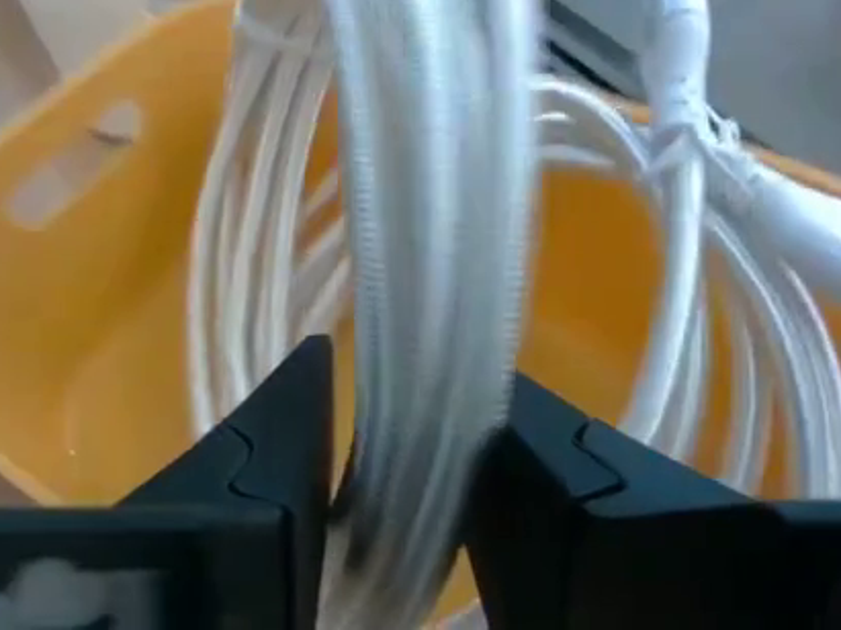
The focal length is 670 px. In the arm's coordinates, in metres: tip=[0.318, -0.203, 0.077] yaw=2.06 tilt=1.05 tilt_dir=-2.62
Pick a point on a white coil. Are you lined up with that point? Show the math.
White coil: pixel (432, 354)
Going straight down, the gripper lands at: (398, 373)
Error right in the picture ≈ 0.002 m
Error up in the picture ≈ -0.017 m, ignoring height (the point only appears above the landing spot because of the viewpoint)
Picture right, in the arm's axes = (cos(yaw), sin(yaw)) = (cos(2.06), sin(2.06)) = (-0.470, 0.883)
Picture up, in the arm's axes = (-sin(yaw), cos(yaw)) = (-0.883, -0.470)
Move = error right * picture right + error up * picture up = 0.002 * (-0.470, 0.883) + (-0.017) * (-0.883, -0.470) = (0.014, 0.010) m
New position = tip + move = (0.318, -0.203) + (0.014, 0.010) = (0.332, -0.193) m
Length of the move = sqrt(0.014^2 + 0.010^2) = 0.017 m
Lined up (within 0.02 m)? 0.017 < 0.02, so yes
